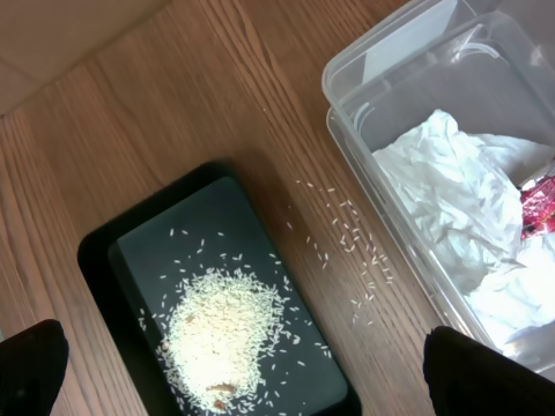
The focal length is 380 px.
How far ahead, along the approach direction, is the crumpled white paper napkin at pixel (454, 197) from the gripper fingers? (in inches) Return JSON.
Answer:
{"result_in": 7.7}
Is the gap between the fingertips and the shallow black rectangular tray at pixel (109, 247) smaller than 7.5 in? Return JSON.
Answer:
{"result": false}
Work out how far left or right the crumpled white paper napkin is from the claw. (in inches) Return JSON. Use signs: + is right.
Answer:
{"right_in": 6.4}
